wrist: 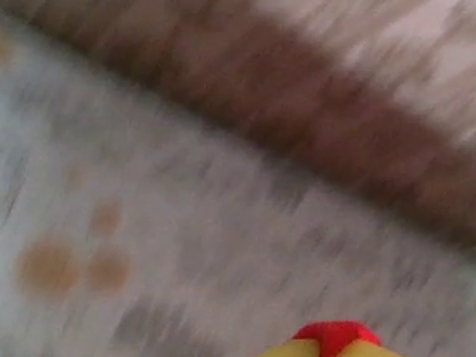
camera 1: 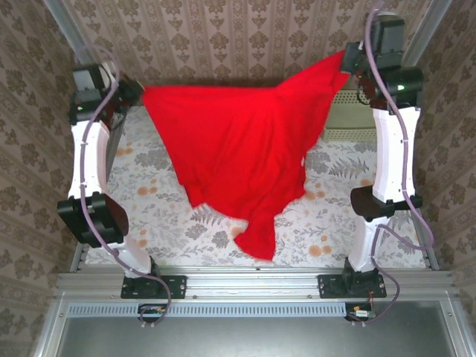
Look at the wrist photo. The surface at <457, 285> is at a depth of 682 mm.
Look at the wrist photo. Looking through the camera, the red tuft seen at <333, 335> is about 91 mm away.
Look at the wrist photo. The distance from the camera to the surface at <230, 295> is 507 mm.
